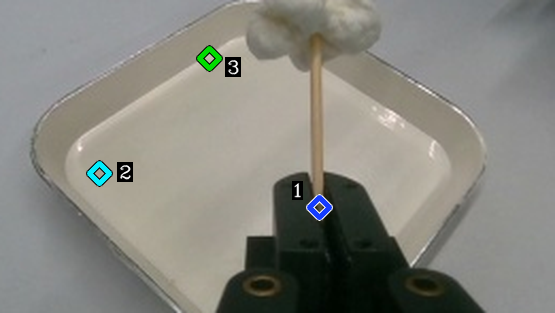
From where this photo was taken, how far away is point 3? 238 mm
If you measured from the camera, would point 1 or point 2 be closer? point 1
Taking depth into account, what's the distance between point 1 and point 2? 124 mm
